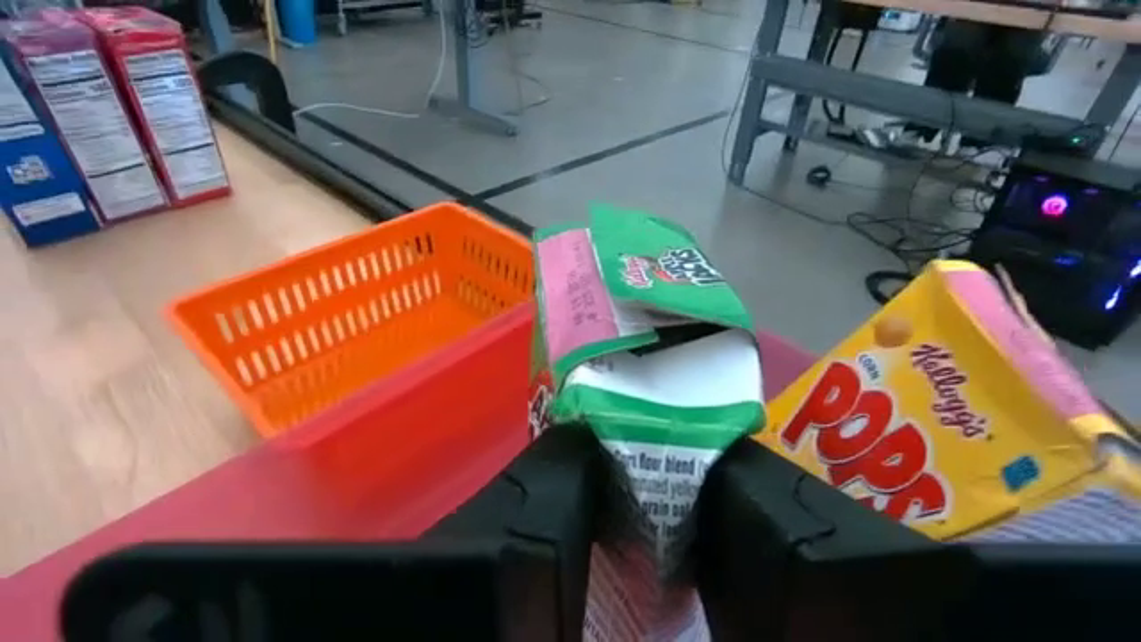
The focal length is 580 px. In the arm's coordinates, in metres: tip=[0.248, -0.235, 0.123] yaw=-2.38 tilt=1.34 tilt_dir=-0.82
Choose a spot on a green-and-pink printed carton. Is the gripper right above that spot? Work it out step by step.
Green-and-pink printed carton: pixel (633, 304)
Going straight down, the gripper lands at: (628, 422)
Offset right in the picture ≈ -0.002 m
Offset up in the picture ≈ -0.004 m
Picture right, in the arm's axes = (cos(yaw), sin(yaw)) = (cos(-2.38), sin(-2.38)) = (-0.724, -0.690)
Picture up, in the arm's axes = (-sin(yaw), cos(yaw)) = (0.690, -0.724)
Move = offset right × picture right + offset up × picture up = -0.002 × (-0.724, -0.690) + (-0.004) × (0.690, -0.724) = (-0.001, 0.004) m
Target = tip + move = (0.248, -0.235) + (-0.001, 0.004) = (0.247, -0.231) m
Distance to move = √((-0.001)² + 0.004²) = 0.004 m
Lined up (within 0.02 m)? 0.004 < 0.02, so yes
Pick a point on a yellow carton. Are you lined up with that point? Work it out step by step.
Yellow carton: pixel (927, 411)
Going straight down, the gripper lands at: (628, 422)
Offset right in the picture ≈ 0.081 m
Offset up in the picture ≈ 0.028 m
Picture right, in the arm's axes = (cos(yaw), sin(yaw)) = (cos(-2.38), sin(-2.38)) = (-0.724, -0.690)
Picture up, in the arm's axes = (-sin(yaw), cos(yaw)) = (0.690, -0.724)
Move = offset right × picture right + offset up × picture up = 0.081 × (-0.724, -0.690) + 0.028 × (0.690, -0.724) = (-0.039, -0.076) m
Target = tip + move = (0.248, -0.235) + (-0.039, -0.076) = (0.209, -0.311) m
Distance to move = √((-0.039)² + (-0.076)²) = 0.085 m
Lined up (within 0.02 m)? 0.085 ≥ 0.02, so no
